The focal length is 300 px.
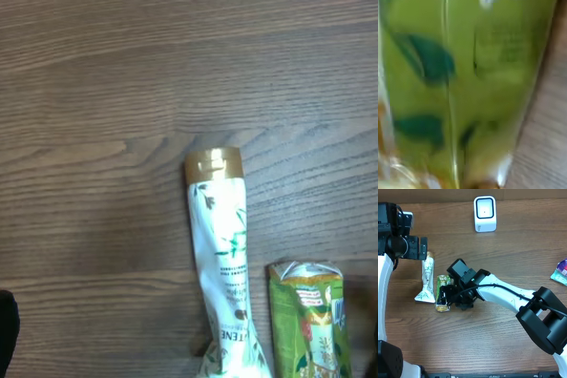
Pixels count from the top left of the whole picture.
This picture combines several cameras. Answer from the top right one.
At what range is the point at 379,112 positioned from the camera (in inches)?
2.62

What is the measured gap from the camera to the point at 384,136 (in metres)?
0.07

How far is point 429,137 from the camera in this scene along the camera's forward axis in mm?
72

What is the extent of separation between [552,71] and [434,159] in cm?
4.2

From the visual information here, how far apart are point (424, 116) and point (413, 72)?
0.039 feet

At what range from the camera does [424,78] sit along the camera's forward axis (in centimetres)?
6.3

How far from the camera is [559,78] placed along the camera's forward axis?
0.09 m

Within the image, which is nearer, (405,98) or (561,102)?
(405,98)

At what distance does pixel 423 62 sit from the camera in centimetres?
6.0

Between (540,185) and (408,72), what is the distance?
0.242ft

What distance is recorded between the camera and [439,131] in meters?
0.07

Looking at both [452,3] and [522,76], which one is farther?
[522,76]

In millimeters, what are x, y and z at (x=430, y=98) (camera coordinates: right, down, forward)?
(-9, 1, 66)

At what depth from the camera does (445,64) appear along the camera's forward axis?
0.06m

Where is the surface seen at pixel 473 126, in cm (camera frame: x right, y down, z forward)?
(0.0, 0.8, 7.5)

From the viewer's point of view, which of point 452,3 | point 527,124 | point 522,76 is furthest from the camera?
point 527,124

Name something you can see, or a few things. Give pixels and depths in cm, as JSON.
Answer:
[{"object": "packet", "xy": [458, 72], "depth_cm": 6.4}]
